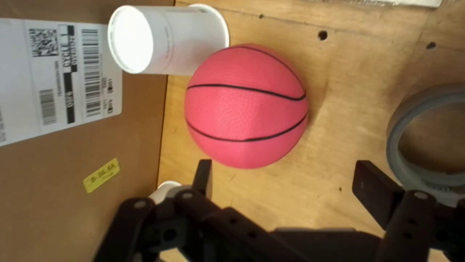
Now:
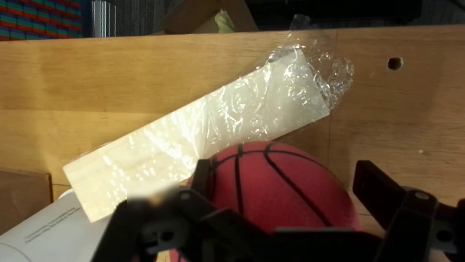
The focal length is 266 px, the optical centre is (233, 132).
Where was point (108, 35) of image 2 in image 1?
out of view
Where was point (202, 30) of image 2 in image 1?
out of view
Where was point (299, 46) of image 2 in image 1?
out of view
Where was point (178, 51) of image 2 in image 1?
out of view
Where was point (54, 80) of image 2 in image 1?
out of view
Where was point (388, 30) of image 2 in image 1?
out of view
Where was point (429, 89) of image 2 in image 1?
out of view
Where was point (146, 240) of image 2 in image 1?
on the gripper
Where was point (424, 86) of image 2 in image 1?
out of view
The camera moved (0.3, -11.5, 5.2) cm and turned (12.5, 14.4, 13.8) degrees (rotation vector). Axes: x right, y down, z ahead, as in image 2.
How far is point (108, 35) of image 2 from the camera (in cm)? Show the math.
Same point in image 1: out of view, so can't triangulate
Estimated depth ≈ 126.1 cm
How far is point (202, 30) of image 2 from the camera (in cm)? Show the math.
Same point in image 1: out of view, so can't triangulate
Estimated depth ≈ 119.9 cm
